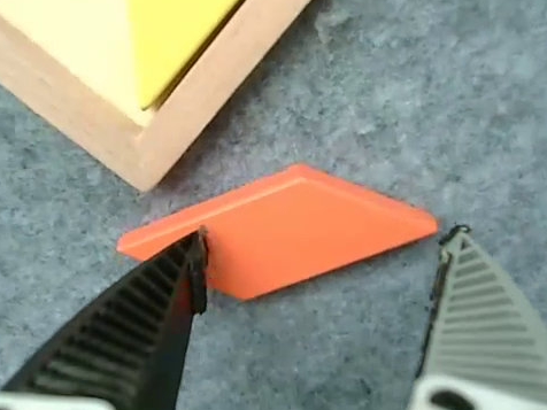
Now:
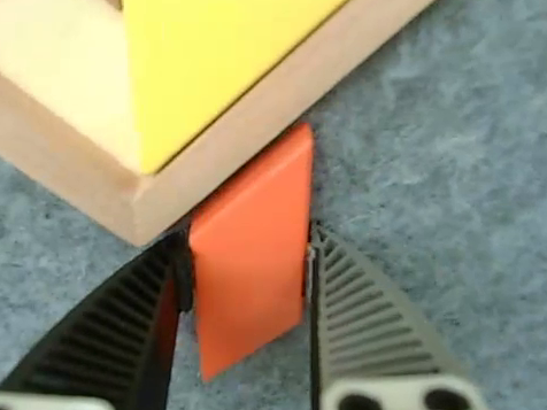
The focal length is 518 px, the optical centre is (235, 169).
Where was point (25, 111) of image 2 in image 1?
[11, 45]
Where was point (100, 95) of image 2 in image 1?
[76, 36]
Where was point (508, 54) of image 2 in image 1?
[428, 6]
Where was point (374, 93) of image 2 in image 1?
[312, 42]
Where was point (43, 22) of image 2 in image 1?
out of view
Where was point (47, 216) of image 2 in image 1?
[26, 165]
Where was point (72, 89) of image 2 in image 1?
[53, 29]
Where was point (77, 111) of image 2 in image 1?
[56, 50]
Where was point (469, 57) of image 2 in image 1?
[394, 9]
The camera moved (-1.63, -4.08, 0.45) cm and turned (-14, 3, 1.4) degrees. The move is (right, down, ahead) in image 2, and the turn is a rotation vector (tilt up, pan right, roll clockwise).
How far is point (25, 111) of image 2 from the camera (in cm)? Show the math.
Match in image 1: (11, 45)
Lens distortion: small
With the camera's turn undone = (11, 45) rotated by (14, -3, -1.4) degrees = (-51, -99)
Parallax in y = -99 - 111 = -210 px
Pixels from centre = -99 - 169 = -268 px
Depth = (focal length × move down - pixels from centre × move ahead) / parallax = (518 × (-4.08) - (-268) × 0.45) / (-210) = (-2113.44 - (-120.6)) / (-210) = -1992.84 / (-210) = 9.5 cm
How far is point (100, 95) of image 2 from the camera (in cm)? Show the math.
Match in image 1: (76, 36)
Lens distortion: small
With the camera's turn undone = (76, 36) rotated by (14, -3, -1.4) degrees = (23, -110)
Parallax in y = -110 - 95 = -205 px
Pixels from centre = -110 - 169 = -279 px
Depth = (focal length × move down - pixels from centre × move ahead) / parallax = (518 × (-4.08) - (-279) × 0.45) / (-205) = (-2113.44 - (-125.55)) / (-205) = -1987.89 / (-205) = 9.7 cm
